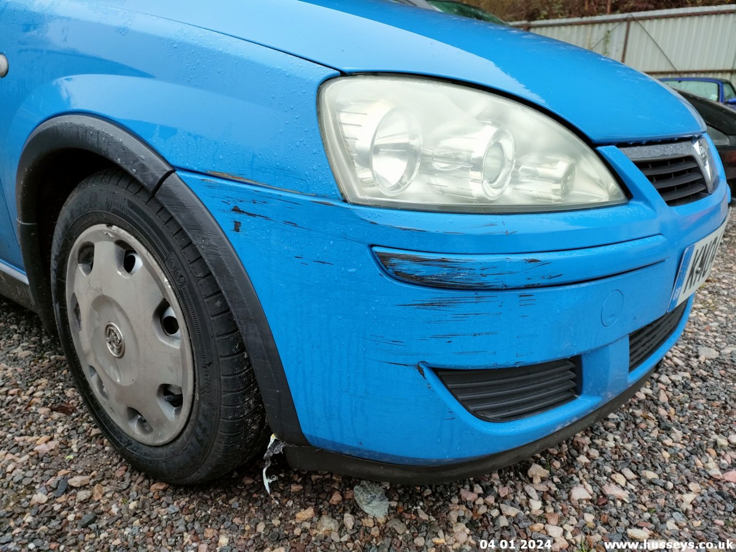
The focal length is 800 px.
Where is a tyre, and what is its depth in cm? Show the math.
Location: (150, 335)
Endpoints: (84, 180), (212, 478)
Size in the image = sqrt((212 - 84)^2 + (478 - 180)^2) = 324 px
Real size ≈ 51.8 cm
Depth = focal length * real size / size in the image = 800 * 51.8 / 324 = 127.9 cm
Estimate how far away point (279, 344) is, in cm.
114.3
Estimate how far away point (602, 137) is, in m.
1.189
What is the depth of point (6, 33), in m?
1.421
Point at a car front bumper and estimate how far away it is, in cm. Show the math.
Location: (451, 312)
Endpoints: (271, 323), (690, 301)
Size in the image = sqrt((690 - 271)^2 + (323 - 301)^2) = 420 px
Real size ≈ 57.9 cm
Depth = focal length * real size / size in the image = 800 * 57.9 / 420 = 110.3 cm
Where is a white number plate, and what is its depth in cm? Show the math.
Location: (696, 266)
Endpoints: (671, 310), (726, 217)
Size in the image = sqrt((726 - 671)^2 + (310 - 217)^2) = 108 px
Real size ≈ 18.3 cm
Depth = focal length * real size / size in the image = 800 * 18.3 / 108 = 135.6 cm
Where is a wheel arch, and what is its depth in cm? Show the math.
Location: (180, 204)
Endpoints: (33, 131), (307, 440)
Size in the image = sqrt((307 - 33)^2 + (440 - 131)^2) = 413 px
Real size ≈ 61.6 cm
Depth = focal length * real size / size in the image = 800 * 61.6 / 413 = 119.3 cm
